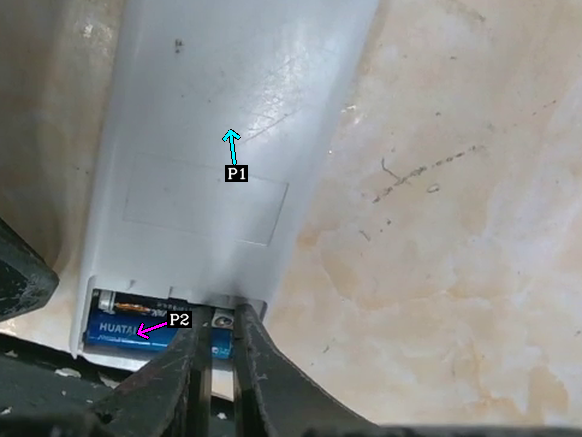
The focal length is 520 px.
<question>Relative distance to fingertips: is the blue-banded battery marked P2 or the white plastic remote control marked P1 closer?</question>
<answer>The blue-banded battery</answer>
